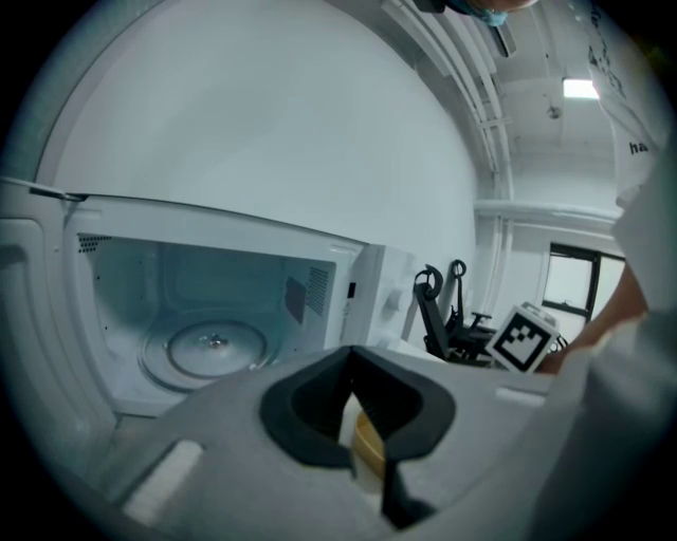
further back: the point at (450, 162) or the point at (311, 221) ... the point at (450, 162)
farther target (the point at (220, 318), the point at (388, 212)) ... the point at (388, 212)
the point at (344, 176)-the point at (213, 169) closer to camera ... the point at (213, 169)
